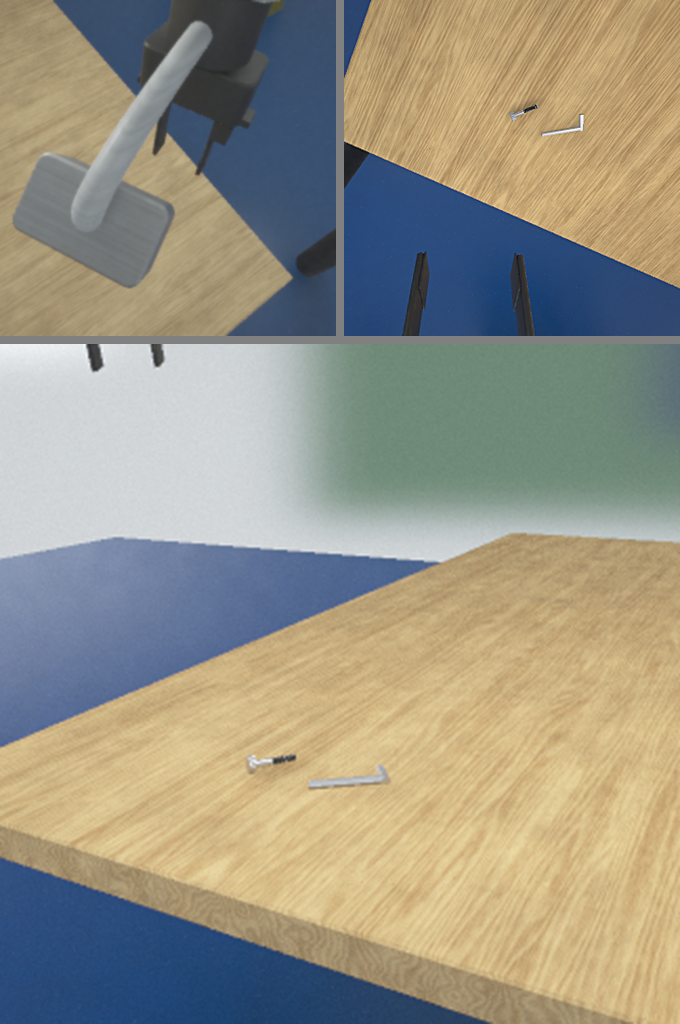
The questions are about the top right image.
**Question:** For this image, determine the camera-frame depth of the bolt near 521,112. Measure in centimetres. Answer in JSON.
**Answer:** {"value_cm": 40.2}

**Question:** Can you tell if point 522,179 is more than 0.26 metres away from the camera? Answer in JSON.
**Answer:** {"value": true}

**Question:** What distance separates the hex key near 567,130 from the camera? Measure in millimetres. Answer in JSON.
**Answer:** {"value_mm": 431}

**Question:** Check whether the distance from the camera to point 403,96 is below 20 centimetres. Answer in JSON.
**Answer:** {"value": false}

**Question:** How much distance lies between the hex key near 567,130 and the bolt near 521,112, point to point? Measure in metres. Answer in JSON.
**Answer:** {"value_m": 0.076}

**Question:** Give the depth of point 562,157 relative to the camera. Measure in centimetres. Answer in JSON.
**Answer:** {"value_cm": 45.7}

